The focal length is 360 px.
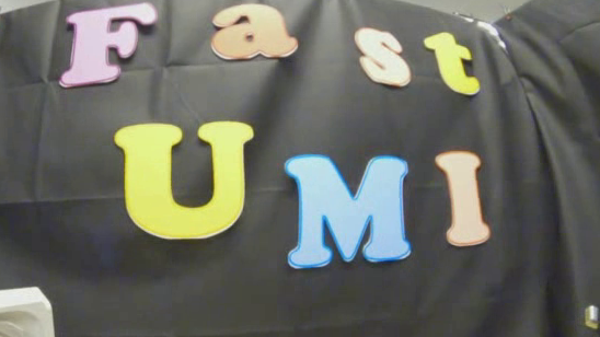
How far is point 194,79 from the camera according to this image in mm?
929

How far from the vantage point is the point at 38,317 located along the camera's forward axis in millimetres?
281

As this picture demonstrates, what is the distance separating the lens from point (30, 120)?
2.504 ft

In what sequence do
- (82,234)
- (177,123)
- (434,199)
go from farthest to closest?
(434,199)
(177,123)
(82,234)

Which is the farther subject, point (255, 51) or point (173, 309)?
point (255, 51)

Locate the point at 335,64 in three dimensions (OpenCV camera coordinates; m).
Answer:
(0.128, -0.357, 1.026)

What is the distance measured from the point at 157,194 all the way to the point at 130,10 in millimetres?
701

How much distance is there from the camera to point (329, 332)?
857 millimetres

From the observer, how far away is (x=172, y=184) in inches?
33.31

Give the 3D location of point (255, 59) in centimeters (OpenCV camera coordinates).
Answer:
(-10.7, -36.4, 98.5)

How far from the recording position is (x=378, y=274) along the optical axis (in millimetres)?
917

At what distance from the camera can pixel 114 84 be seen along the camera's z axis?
0.864 meters

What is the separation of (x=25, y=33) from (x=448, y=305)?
66.19 inches

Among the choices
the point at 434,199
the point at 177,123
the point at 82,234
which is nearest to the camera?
the point at 82,234

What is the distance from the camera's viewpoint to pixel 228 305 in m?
0.808

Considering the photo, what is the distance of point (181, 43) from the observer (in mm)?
953

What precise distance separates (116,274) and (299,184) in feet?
1.781

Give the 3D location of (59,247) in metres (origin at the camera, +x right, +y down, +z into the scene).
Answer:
(-0.604, 0.219, 0.709)

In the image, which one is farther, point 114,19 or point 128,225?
point 114,19

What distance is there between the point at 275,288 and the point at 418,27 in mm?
1117

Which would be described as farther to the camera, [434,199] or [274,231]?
[434,199]

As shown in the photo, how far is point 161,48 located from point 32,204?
25.01 inches

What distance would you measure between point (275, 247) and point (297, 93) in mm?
484
